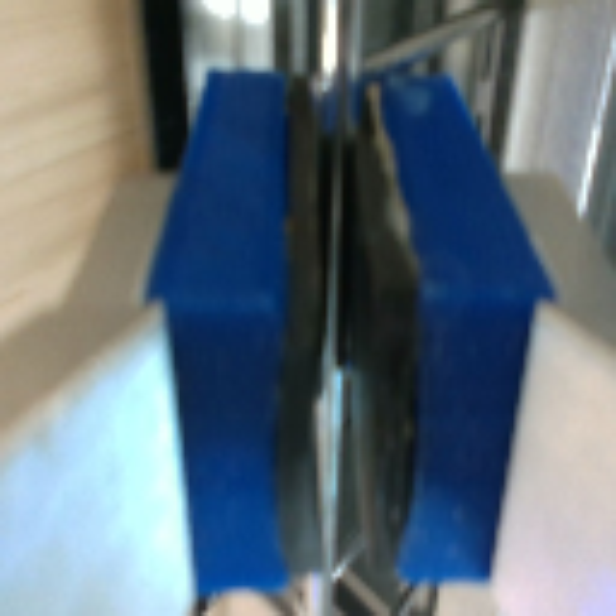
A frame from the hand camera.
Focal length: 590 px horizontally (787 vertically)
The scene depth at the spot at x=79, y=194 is 15 cm.
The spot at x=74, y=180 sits 15 cm from the camera.
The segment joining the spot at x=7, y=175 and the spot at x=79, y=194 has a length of 2 cm.
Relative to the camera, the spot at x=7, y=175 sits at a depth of 13 cm.
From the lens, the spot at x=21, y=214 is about 14 cm away.
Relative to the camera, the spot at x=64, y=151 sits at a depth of 14 cm.
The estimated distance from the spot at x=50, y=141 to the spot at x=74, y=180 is 1 cm.
